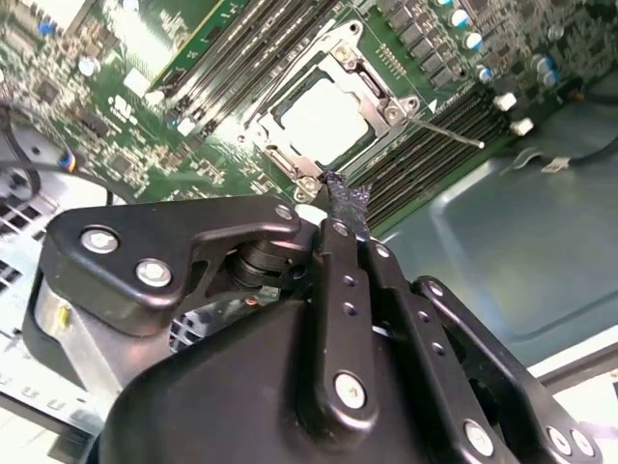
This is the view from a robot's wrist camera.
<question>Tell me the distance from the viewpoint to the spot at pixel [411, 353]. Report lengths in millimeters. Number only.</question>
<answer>81</answer>
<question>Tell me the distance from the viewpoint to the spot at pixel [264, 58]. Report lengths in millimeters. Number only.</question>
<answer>220</answer>
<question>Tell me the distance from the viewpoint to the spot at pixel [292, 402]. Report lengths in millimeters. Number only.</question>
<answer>64</answer>
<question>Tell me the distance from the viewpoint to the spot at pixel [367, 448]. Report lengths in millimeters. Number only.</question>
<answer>62</answer>
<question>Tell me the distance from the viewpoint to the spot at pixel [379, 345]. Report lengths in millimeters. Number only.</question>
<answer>87</answer>
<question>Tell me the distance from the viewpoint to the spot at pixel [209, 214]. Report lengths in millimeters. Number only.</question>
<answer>96</answer>
